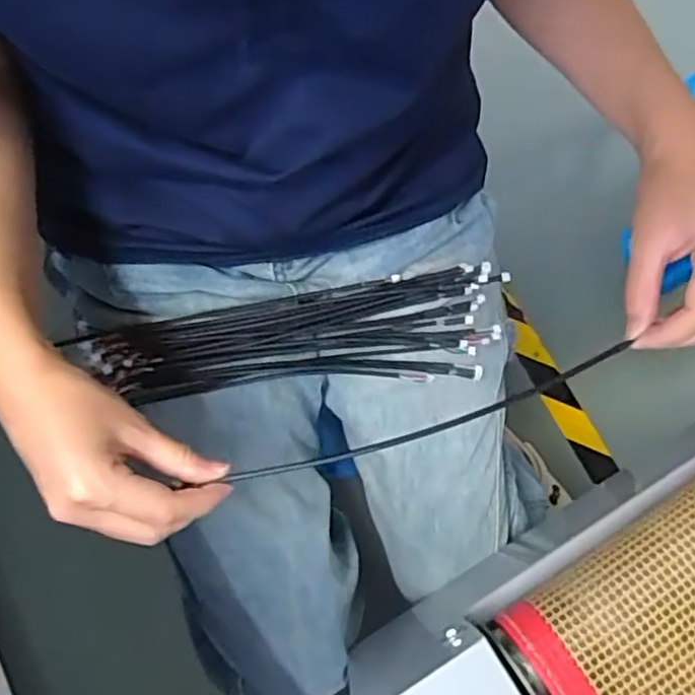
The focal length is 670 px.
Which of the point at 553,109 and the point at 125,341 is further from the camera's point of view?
the point at 553,109

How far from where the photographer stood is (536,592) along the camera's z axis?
16.22 inches

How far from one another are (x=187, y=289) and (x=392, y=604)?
0.339 m

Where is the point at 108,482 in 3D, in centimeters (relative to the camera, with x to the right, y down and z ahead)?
(-10.9, 6.1, 30.3)

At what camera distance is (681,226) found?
363 mm

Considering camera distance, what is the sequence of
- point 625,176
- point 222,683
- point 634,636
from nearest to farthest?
point 634,636, point 222,683, point 625,176

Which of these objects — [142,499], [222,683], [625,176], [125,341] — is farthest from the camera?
[625,176]

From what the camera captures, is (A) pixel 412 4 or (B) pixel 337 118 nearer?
(A) pixel 412 4

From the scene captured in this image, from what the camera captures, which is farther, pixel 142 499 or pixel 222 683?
pixel 222 683

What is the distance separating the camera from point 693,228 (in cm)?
35.9

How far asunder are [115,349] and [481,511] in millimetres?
310

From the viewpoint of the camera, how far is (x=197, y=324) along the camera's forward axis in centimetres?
47.6

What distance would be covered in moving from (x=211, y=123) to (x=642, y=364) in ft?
2.761

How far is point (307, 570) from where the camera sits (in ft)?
1.624

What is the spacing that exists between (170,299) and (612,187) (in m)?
0.873

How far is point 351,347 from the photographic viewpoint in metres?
0.505

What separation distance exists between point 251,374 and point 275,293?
0.206 ft

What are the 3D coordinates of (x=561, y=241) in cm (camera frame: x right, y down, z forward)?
(35.7, -17.7, 113.8)

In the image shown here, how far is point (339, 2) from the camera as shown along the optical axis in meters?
0.331

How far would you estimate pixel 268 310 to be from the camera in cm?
48.8

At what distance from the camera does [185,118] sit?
1.186 ft

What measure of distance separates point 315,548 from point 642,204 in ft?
1.052

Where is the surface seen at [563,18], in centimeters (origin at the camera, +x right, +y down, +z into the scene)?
(13.1, -19.9, 41.1)
